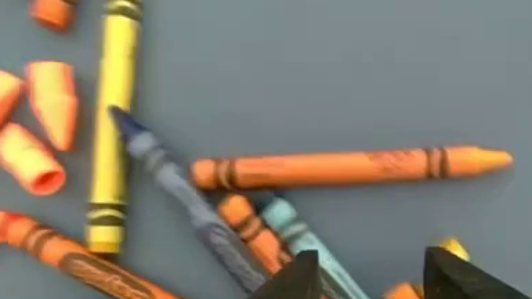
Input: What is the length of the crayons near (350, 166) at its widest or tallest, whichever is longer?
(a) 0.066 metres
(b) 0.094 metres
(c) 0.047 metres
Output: (b)
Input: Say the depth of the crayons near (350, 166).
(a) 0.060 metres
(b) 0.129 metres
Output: (b)
